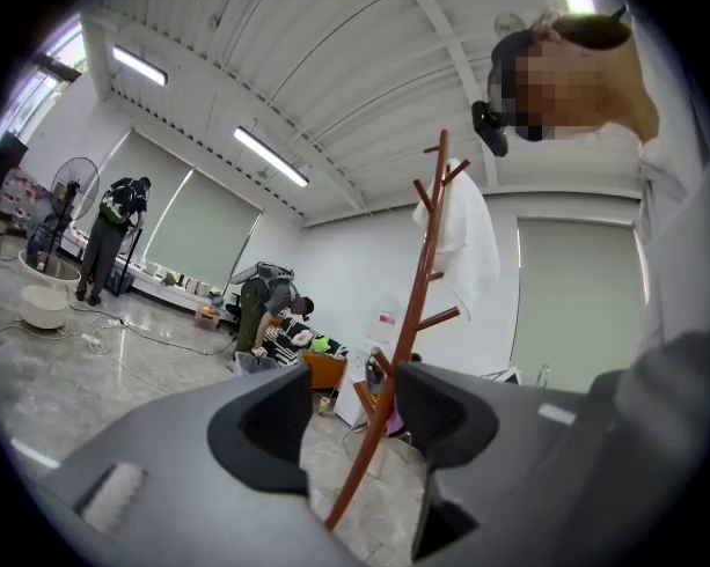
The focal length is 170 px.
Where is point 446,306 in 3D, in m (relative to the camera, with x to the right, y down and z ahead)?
(0.886, 0.222, 1.572)

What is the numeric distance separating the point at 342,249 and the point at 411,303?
2590 millimetres

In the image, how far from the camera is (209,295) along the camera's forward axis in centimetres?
269.8

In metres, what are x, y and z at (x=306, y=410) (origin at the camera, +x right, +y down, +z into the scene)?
(-0.026, 0.069, 0.081)

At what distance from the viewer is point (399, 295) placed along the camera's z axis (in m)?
1.932

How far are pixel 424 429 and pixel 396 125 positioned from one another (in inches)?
83.73

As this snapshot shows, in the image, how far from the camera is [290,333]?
270.8 centimetres

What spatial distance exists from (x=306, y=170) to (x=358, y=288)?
6.541 ft

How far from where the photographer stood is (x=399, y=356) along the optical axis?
0.331m

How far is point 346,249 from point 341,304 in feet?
3.038

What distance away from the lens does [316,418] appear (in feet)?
4.363

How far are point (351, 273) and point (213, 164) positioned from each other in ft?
10.969

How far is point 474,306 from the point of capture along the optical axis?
330 mm

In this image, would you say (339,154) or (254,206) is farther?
(254,206)

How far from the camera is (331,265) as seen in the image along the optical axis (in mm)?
2868

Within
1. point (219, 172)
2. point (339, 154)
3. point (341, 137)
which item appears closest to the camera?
point (341, 137)

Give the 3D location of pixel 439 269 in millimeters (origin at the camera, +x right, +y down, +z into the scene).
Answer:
(209, -35, 406)

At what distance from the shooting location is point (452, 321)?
1.501 metres

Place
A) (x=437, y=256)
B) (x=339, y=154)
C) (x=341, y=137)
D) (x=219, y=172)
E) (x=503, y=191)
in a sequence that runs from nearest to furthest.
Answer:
(x=437, y=256)
(x=503, y=191)
(x=341, y=137)
(x=339, y=154)
(x=219, y=172)

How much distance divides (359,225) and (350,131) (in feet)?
4.723

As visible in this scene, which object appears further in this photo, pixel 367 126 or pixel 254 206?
pixel 254 206

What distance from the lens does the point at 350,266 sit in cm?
258.4

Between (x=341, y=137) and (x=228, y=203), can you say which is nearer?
(x=341, y=137)
